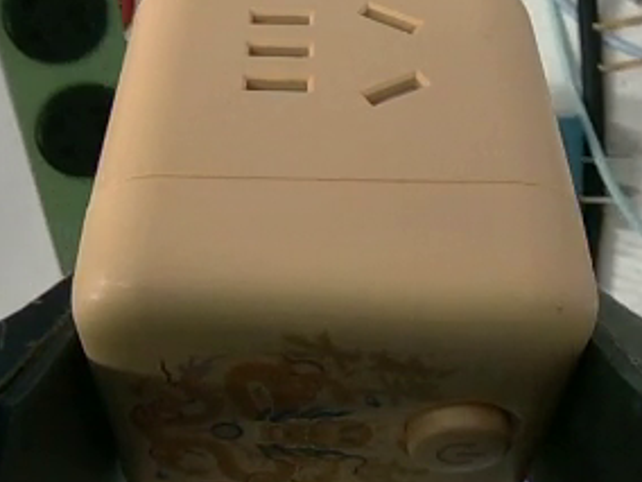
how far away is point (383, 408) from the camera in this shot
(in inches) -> 4.0
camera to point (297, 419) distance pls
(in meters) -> 0.104
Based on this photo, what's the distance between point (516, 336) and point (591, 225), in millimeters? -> 204
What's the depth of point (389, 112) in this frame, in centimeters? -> 10.4
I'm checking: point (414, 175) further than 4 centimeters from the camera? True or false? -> True
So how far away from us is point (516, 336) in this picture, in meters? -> 0.093
